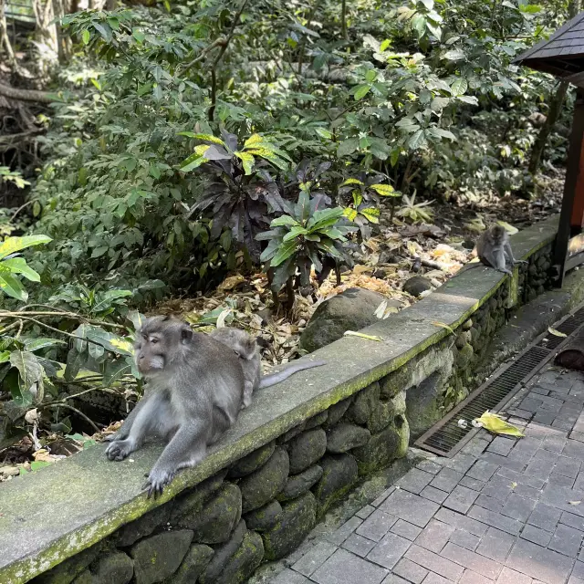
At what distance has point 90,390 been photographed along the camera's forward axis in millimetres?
3557

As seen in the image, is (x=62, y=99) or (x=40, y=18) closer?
(x=62, y=99)

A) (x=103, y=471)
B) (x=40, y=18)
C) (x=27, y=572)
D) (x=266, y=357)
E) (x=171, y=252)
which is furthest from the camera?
(x=40, y=18)

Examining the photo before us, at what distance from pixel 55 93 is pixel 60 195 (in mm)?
4135

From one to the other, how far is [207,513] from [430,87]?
358 centimetres

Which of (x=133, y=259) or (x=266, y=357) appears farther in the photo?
(x=133, y=259)

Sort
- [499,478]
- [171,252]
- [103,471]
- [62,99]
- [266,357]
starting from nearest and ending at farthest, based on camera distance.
[103,471] < [499,478] < [266,357] < [171,252] < [62,99]

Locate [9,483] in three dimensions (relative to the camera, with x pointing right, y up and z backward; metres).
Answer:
(-1.01, -0.69, -2.17)

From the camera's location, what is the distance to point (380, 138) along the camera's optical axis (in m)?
4.82

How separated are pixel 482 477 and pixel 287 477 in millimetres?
1282

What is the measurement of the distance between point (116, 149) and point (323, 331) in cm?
311

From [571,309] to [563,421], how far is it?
9.23 ft

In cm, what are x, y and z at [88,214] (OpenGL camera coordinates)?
(-170, 65, -507)

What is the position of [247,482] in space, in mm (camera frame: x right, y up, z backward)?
(-192, -827, -2631)

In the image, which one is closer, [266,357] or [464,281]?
[266,357]

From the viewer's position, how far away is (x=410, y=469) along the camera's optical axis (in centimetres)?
358

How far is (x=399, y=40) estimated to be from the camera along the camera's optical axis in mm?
8805

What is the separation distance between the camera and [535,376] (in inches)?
192

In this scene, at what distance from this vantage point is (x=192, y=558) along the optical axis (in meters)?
2.35

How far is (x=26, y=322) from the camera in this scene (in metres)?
3.70

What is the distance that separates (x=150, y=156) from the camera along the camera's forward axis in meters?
4.67

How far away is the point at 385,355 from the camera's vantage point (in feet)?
11.3

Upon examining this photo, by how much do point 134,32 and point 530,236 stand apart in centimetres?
479
